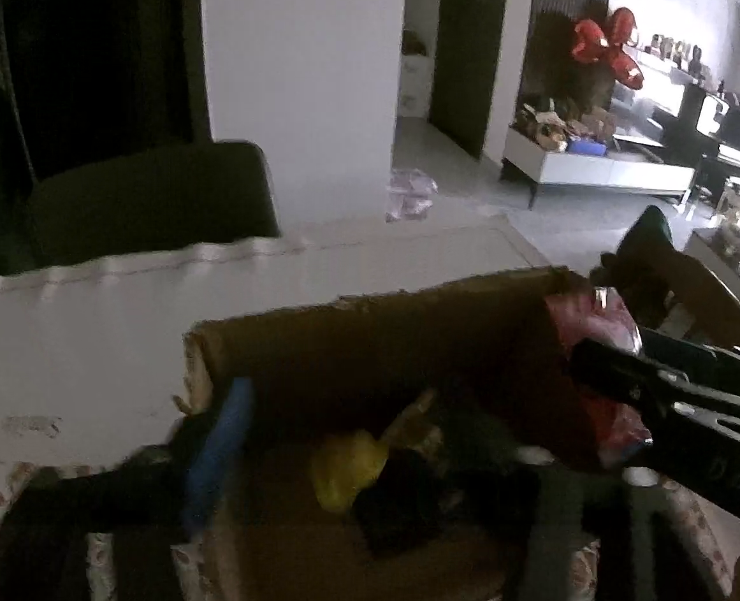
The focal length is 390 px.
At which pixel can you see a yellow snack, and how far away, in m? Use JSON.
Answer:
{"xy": [346, 464], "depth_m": 0.243}

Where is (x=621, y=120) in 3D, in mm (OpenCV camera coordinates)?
(1881, -1273, 2222)

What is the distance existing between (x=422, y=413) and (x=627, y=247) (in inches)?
19.11

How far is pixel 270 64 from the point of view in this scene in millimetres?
962

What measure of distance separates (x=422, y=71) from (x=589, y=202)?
1.750 meters

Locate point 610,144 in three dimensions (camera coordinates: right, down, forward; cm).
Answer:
(163.5, -100.4, 211.4)

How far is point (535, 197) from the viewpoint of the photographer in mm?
2179

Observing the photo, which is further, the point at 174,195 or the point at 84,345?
the point at 174,195

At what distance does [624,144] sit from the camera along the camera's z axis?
2.279 meters

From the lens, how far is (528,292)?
235 mm

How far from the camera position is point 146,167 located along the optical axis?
17.33 inches

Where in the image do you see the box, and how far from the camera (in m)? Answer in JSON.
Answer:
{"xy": [346, 331], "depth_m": 0.202}

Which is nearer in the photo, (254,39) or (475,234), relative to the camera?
(475,234)

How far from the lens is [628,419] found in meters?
0.163

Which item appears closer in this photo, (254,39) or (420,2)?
(254,39)

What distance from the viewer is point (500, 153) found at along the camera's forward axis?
2.352 metres

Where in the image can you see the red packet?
(594, 331)

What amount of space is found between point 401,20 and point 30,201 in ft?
3.611

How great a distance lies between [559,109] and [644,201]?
121.4 cm

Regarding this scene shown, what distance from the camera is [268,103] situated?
1047 millimetres
